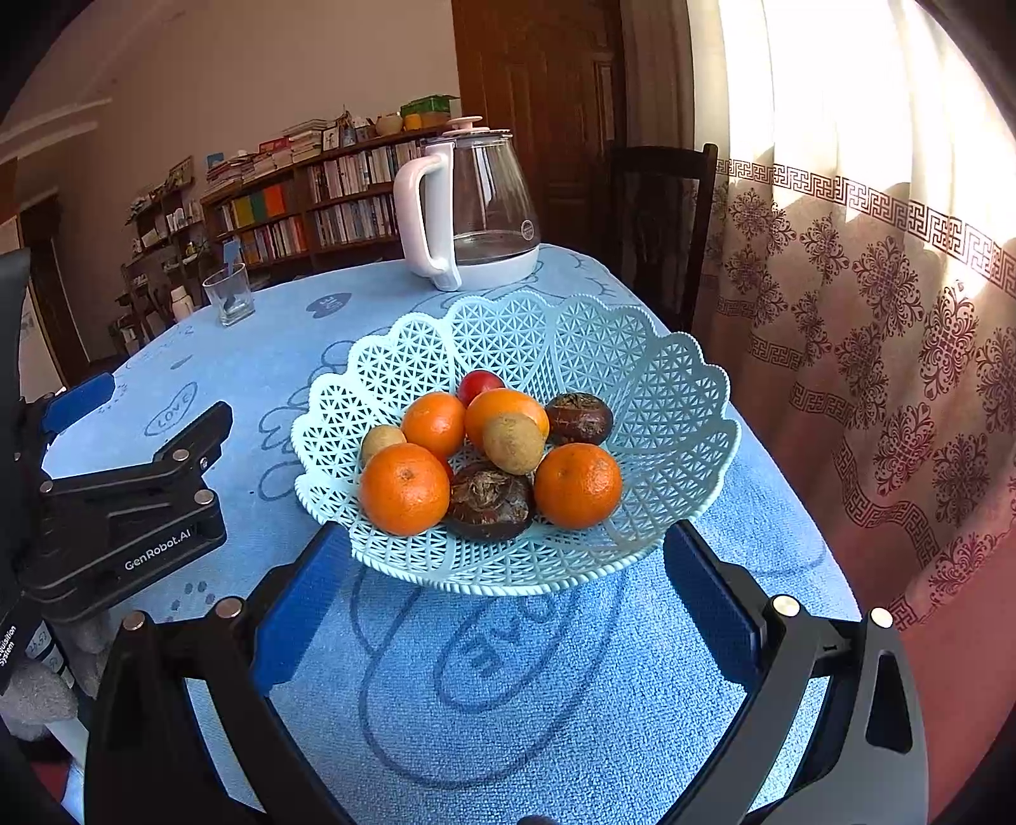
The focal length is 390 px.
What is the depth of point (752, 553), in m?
0.148
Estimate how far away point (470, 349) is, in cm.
26.9
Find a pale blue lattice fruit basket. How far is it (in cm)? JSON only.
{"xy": [672, 442], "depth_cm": 18.7}
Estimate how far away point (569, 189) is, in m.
1.716
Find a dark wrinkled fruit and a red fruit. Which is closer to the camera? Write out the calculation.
Dark wrinkled fruit: pixel (492, 505), depth ≈ 16.7 cm
Red fruit: pixel (474, 382), depth ≈ 24.0 cm
Depths: 16.7 < 24.0
Answer: dark wrinkled fruit
